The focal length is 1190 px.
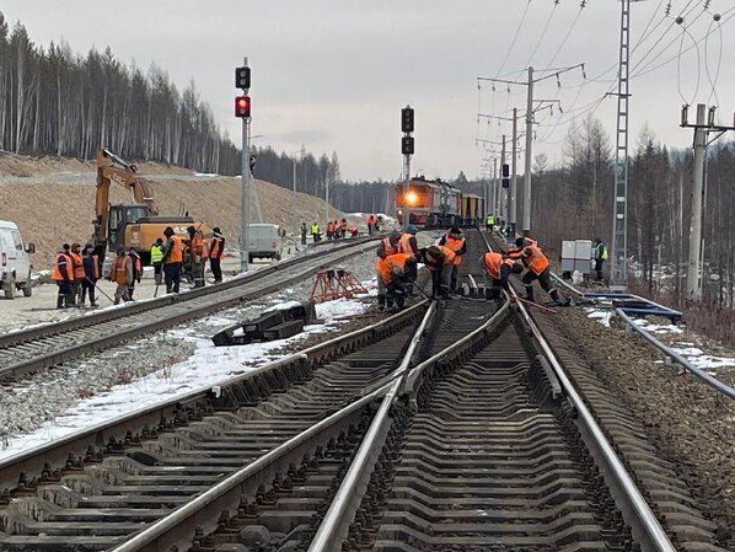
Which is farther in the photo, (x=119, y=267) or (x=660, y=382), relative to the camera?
(x=119, y=267)

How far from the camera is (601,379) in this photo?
1610 cm

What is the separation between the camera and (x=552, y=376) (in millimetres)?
14235

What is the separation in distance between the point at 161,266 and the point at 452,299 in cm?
867

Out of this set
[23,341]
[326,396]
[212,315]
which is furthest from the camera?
[212,315]

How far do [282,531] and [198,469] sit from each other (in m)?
2.23

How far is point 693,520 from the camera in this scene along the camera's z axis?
7.85 metres

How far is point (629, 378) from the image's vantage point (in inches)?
658

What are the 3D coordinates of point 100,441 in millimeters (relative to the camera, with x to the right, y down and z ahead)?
(-2340, 1451, 10587)

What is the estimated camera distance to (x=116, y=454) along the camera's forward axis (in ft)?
34.0

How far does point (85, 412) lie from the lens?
1384 centimetres

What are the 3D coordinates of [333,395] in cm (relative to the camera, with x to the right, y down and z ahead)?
(-40, 144, 1447)

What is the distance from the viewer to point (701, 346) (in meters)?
23.2

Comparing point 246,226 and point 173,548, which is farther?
point 246,226

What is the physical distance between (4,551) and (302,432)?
3.88m

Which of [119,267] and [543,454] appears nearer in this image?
[543,454]

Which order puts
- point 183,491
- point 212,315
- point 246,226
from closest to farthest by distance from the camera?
point 183,491 → point 212,315 → point 246,226

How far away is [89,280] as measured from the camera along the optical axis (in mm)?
30117

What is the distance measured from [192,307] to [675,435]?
17.7 metres

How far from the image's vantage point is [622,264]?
35017mm

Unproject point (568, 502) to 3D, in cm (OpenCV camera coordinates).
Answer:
(140, 157, 829)

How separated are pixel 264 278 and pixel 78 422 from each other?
27.6 metres

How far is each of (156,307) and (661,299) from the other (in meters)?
18.0
